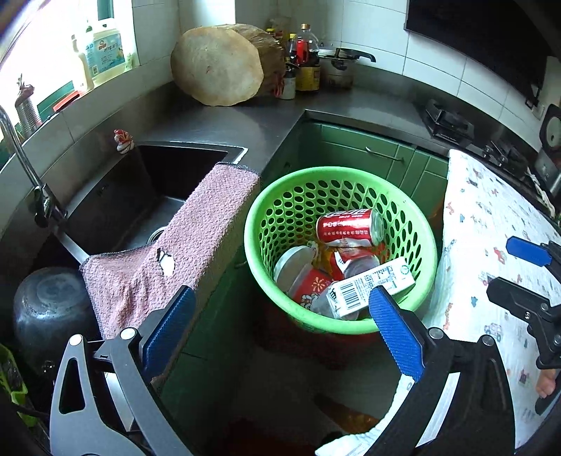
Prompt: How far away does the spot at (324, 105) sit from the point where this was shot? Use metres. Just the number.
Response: 0.633

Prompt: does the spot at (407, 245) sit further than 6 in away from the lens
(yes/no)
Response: yes

